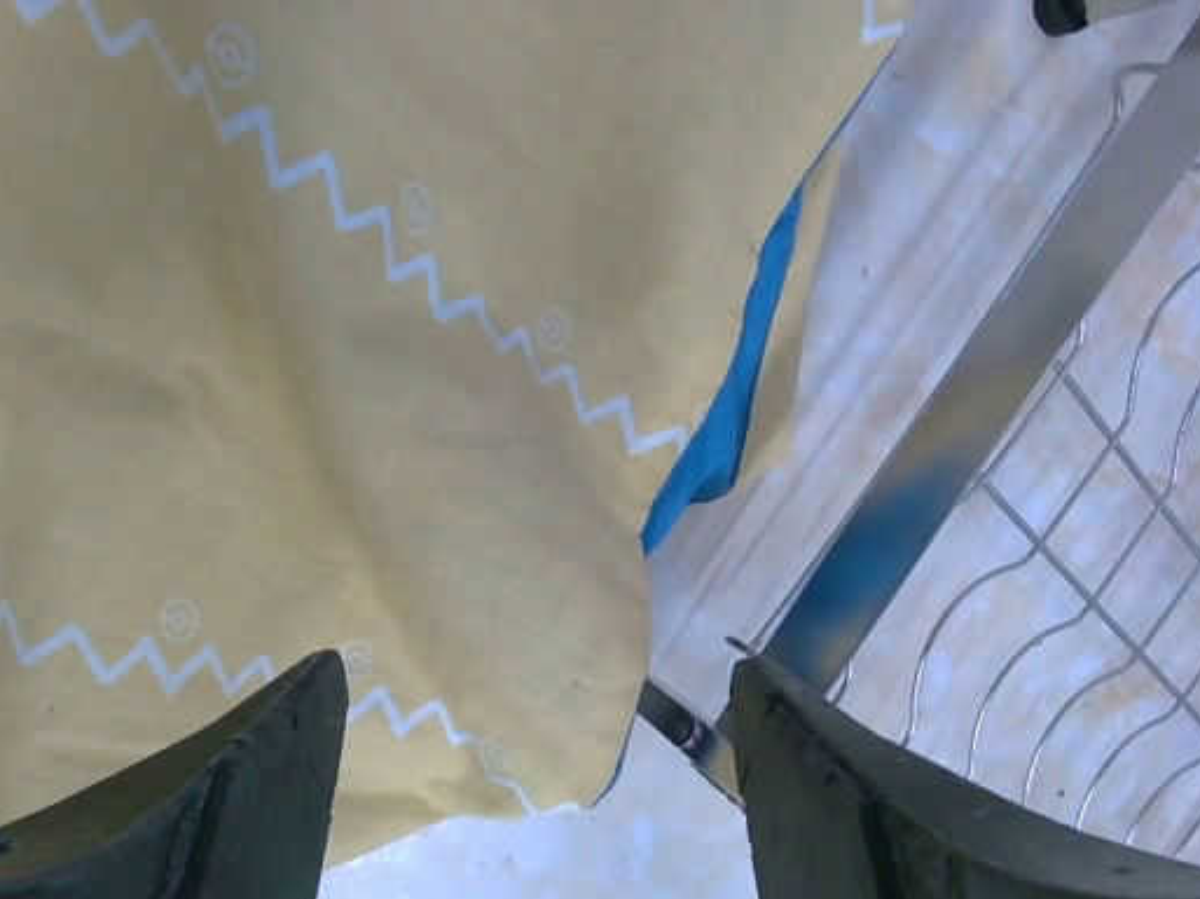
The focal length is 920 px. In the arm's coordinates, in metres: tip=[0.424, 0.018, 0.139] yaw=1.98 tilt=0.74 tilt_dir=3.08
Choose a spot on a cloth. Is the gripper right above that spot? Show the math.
Cloth: at (228, 338)
Where the gripper would land: (420, 578)
Error right in the picture ≈ -0.038 m
Error up in the picture ≈ 0.057 m
Picture right, in the arm's axes = (cos(yaw), sin(yaw)) = (cos(1.98), sin(1.98)) = (-0.398, 0.917)
Picture up, in the arm's axes = (-sin(yaw), cos(yaw)) = (-0.917, -0.398)
Move = error right · picture right + error up · picture up = -0.038 · (-0.398, 0.917) + 0.057 · (-0.917, -0.398) = (-0.037, -0.058) m
Target = tip + move = (0.424, 0.018) + (-0.037, -0.058) = (0.387, -0.040) m
Distance to move = √((-0.037)² + (-0.058)²) = 0.069 m
Lined up (within 0.02 m)? 0.069 ≥ 0.02, so no
